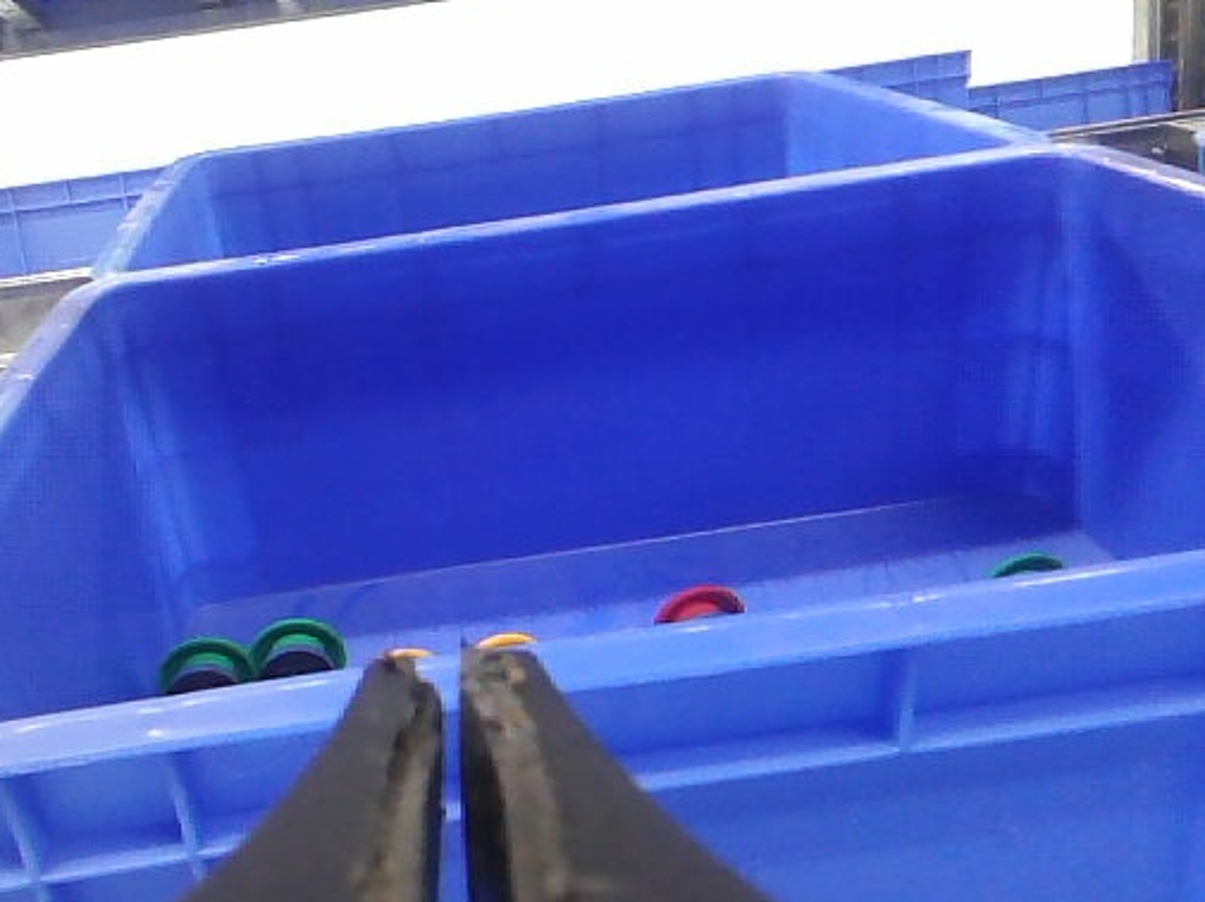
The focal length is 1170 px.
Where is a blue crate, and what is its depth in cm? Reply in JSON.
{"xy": [397, 182], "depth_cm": 80.2}
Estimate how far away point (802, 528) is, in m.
0.548
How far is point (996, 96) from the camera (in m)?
1.864
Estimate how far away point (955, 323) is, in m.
0.519
